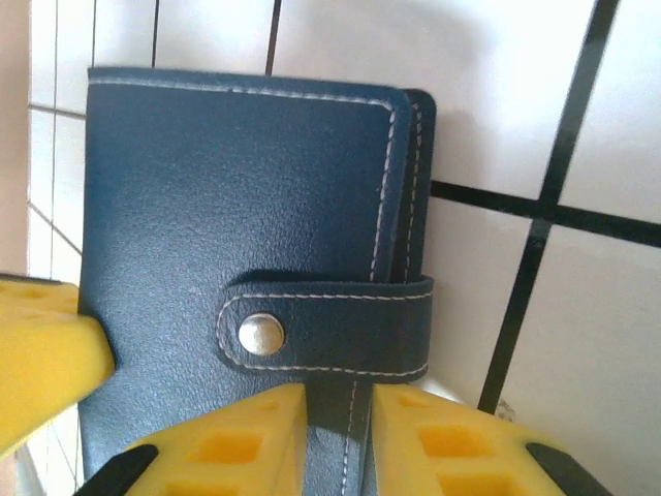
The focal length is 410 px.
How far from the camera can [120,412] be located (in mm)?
102

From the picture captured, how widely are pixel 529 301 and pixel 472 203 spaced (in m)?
0.024

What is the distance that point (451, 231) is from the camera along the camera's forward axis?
0.312 feet

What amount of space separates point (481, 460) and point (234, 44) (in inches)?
6.13

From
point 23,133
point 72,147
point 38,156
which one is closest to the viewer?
point 72,147

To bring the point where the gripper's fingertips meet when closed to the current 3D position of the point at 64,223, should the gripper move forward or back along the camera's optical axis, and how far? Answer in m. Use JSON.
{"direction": "forward", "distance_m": 0.244}

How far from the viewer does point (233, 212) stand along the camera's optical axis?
0.085 meters

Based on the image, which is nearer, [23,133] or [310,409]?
[310,409]

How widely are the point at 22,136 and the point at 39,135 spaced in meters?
0.076

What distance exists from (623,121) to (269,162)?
0.065 meters

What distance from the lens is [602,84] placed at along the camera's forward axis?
0.073 m

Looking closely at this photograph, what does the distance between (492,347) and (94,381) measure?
3.66 inches

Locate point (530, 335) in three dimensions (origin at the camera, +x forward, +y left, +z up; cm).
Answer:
(8.4, -4.1, -1.7)

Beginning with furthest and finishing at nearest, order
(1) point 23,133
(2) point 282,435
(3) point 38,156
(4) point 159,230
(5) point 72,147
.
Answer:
(1) point 23,133 → (3) point 38,156 → (5) point 72,147 → (4) point 159,230 → (2) point 282,435

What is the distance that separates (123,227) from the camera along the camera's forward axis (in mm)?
92

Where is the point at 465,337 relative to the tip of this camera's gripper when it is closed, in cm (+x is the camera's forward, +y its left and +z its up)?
(0.1, -2.9, 1.5)

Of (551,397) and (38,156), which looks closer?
(551,397)

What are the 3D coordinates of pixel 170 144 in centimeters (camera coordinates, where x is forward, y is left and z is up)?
(8.5, 3.3, 2.3)

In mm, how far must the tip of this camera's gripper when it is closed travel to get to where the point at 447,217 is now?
50

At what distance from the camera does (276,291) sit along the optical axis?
81mm

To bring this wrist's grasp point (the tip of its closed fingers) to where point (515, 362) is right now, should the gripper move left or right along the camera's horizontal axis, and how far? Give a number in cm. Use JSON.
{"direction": "right", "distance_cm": 3.7}

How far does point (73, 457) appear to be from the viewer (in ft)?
1.152

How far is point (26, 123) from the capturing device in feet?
1.440

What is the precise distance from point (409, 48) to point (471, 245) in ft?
0.169

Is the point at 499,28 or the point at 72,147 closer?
the point at 499,28

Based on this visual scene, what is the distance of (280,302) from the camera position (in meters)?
0.081

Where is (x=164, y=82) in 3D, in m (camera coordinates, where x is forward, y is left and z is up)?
(0.084, 0.034, 0.035)
